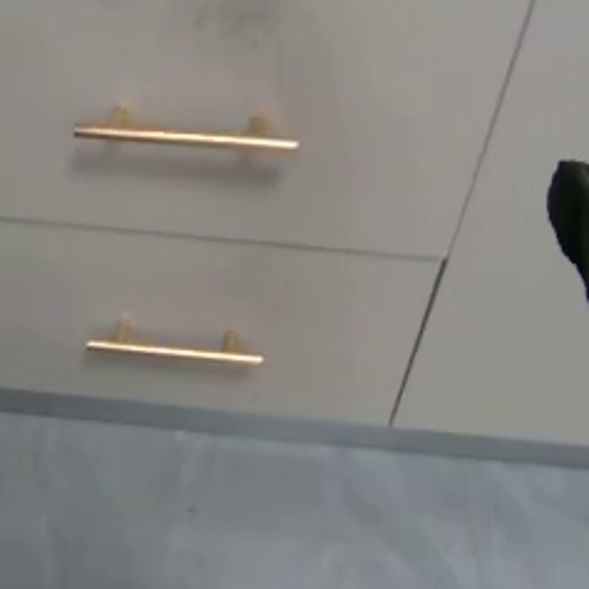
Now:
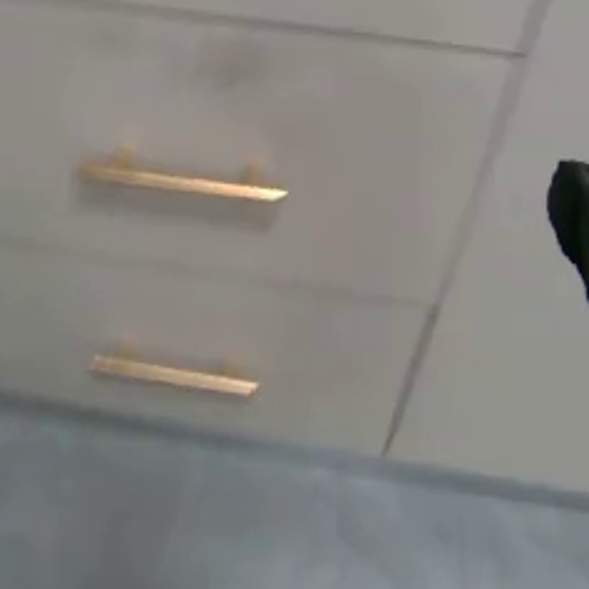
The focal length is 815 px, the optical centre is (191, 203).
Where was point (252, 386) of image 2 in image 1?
[256, 360]
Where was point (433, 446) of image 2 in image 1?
[439, 410]
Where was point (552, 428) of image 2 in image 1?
[558, 383]
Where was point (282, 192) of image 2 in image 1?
[292, 144]
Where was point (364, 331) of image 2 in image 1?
[371, 292]
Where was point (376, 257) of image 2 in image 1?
[385, 210]
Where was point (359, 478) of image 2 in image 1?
[360, 452]
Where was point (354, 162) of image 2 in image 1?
[364, 109]
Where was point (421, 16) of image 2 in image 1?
out of view
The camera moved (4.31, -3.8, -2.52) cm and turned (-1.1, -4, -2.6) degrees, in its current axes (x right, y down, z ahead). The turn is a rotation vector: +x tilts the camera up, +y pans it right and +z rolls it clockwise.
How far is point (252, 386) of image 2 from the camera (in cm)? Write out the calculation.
Same point in image 1: (256, 360)
Lens distortion: small
Without the rotation = (256, 360) rotated by (1.1, 4, 2.6) degrees = (306, 349)
Shift in x = 306 - 252 = 54 px
Pixels from centre = 306 - 191 = 115 px
Depth = (focal length * move right - pixels from centre * move ahead) / shift = (815 * 4.31 - 115 * (-2.52)) / 54 = (3512.65 - (-289.8)) / 54 = 3802.45 / 54 = 70.4 cm
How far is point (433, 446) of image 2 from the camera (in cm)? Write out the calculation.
Same point in image 1: (439, 410)
Lens distortion: small
Without the rotation = (439, 410) rotated by (1.1, 4, 2.6) degrees = (492, 411)
Shift in x = 492 - 433 = 59 px
Pixels from centre = 492 - 191 = 301 px
Depth = (focal length * move right - pixels from centre * move ahead) / shift = (815 * 4.31 - 301 * (-2.52)) / 59 = (3512.65 - (-758.52)) / 59 = 4271.17 / 59 = 72.4 cm
